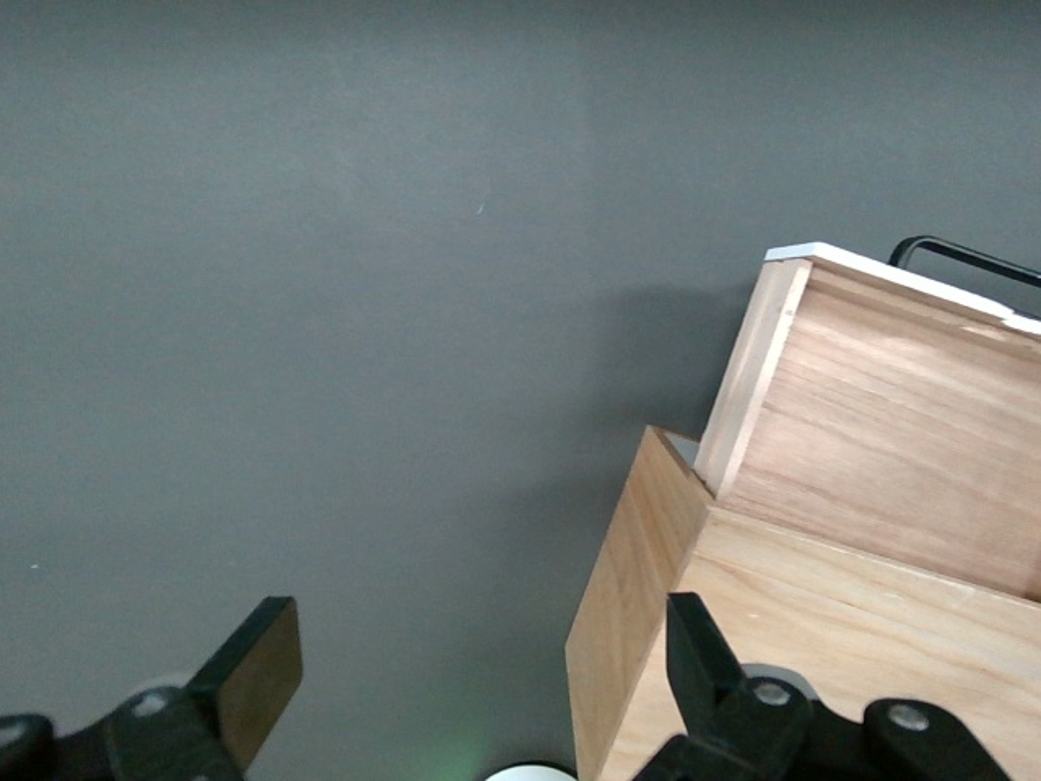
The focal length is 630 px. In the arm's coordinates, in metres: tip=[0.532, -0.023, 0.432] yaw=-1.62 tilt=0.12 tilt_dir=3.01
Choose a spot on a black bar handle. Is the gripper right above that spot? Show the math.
Black bar handle: at (937, 244)
Going straight down, the gripper lands at: (518, 368)
Gap right in the image ≈ 0.297 m
Gap up in the image ≈ 0.105 m
Image right, in the arm's axes = (cos(yaw), sin(yaw)) = (cos(-1.62), sin(-1.62)) = (-0.049, -0.999)
Image up, in the arm's axes = (-sin(yaw), cos(yaw)) = (0.999, -0.049)
Move = gap right × image right + gap up × image up = 0.297 × (-0.049, -0.999) + 0.105 × (0.999, -0.049) = (0.090, -0.302) m
Target = tip + move = (0.532, -0.023) + (0.090, -0.302) = (0.622, -0.325) m
Distance to move = √(0.090² + (-0.302)²) = 0.315 m
Lined up (within 0.02 m)? 0.315 ≥ 0.02, so no
